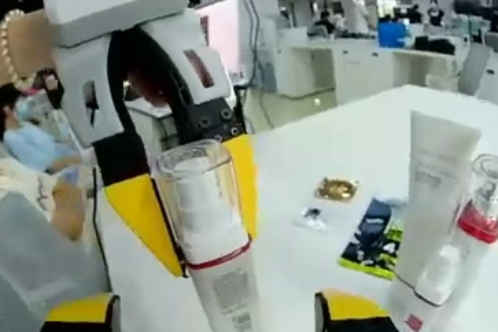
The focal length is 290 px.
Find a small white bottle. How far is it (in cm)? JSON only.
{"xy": [196, 180], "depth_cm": 10.1}
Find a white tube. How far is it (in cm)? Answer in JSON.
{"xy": [443, 143], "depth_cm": 15.9}
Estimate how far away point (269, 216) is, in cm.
42.7
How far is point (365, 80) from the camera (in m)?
2.483
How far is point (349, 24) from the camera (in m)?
3.915
